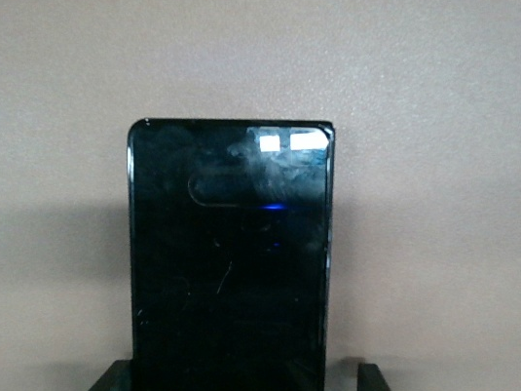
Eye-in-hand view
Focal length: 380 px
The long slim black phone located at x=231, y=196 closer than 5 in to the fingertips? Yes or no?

yes

